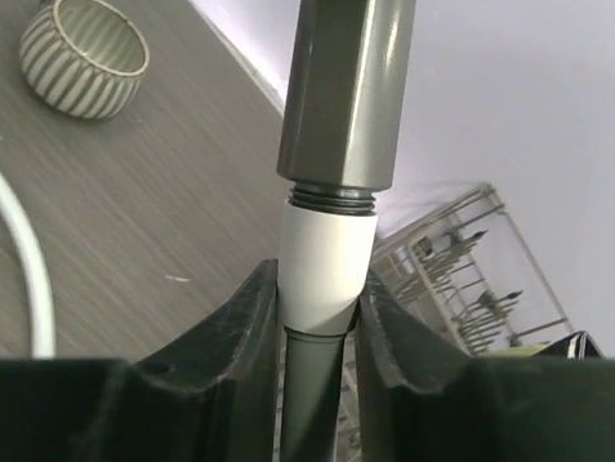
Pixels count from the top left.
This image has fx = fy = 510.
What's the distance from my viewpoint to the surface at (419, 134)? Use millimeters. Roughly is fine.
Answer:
Close to 710 millimeters.
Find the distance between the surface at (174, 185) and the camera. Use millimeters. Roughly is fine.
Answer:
I'd say 521 millimeters.
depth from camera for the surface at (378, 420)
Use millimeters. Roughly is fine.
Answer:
About 79 millimeters from the camera.
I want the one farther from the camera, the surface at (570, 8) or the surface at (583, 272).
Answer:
I'd go with the surface at (583, 272).
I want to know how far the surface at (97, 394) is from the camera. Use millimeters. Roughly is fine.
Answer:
Depth: 38 millimeters.
